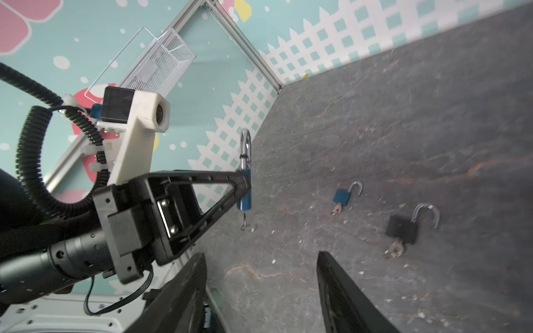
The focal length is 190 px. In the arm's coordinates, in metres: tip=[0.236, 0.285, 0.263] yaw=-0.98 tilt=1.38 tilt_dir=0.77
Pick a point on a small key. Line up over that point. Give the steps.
Small key: at (395, 251)
Where the gripper would land: (403, 331)
Error right in the picture ≈ 0.031 m, after correcting for the viewing angle (in raw pixels, the point is left of the landing spot)
Error up in the picture ≈ 0.077 m
Picture right, in the arm's axes = (cos(yaw), sin(yaw)) = (cos(-0.98), sin(-0.98)) = (0.557, -0.830)
Picture up, in the arm's axes = (-sin(yaw), cos(yaw)) = (0.830, 0.557)
Move = error right * picture right + error up * picture up = 0.031 * (0.557, -0.830) + 0.077 * (0.830, 0.557) = (0.081, 0.017) m
Target = tip + move = (0.236, 0.285) + (0.081, 0.017) = (0.317, 0.302) m
Distance to move = sqrt(0.081^2 + 0.017^2) = 0.083 m
Lined up to begin with (within 0.02 m)? 0.083 >= 0.02, so no
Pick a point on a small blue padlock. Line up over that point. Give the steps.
Small blue padlock: at (343, 194)
Where the gripper would land: (403, 331)
Error right in the picture ≈ -0.004 m
Error up in the picture ≈ 0.182 m
Picture right, in the arm's axes = (cos(yaw), sin(yaw)) = (cos(-0.98), sin(-0.98)) = (0.557, -0.830)
Picture up, in the arm's axes = (-sin(yaw), cos(yaw)) = (0.830, 0.557)
Move = error right * picture right + error up * picture up = -0.004 * (0.557, -0.830) + 0.182 * (0.830, 0.557) = (0.149, 0.105) m
Target = tip + move = (0.236, 0.285) + (0.149, 0.105) = (0.385, 0.390) m
Distance to move = sqrt(0.149^2 + 0.105^2) = 0.182 m
Lined up to begin with (within 0.02 m)? 0.182 >= 0.02, so no
